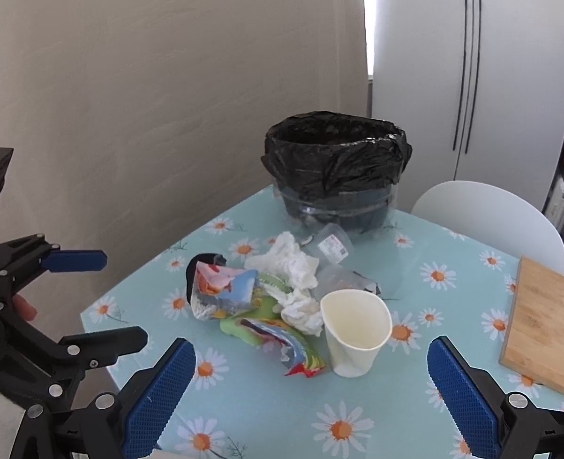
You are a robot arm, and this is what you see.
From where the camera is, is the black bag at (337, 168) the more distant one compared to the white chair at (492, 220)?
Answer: no
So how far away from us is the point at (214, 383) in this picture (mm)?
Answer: Close to 310 millimeters.
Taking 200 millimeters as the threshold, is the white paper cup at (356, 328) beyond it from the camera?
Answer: yes
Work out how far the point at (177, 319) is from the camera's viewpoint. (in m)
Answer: The depth is 0.400 meters.
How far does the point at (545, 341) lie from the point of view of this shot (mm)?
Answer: The depth is 256 millimeters.
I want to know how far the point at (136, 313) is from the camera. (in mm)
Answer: The depth is 415 millimeters.
